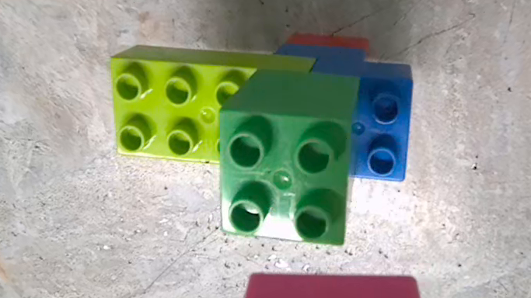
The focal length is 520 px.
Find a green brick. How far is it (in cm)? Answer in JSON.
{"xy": [288, 119], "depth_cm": 12.7}
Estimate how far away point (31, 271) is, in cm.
26.4
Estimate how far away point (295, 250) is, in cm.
24.3
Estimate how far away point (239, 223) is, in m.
0.136
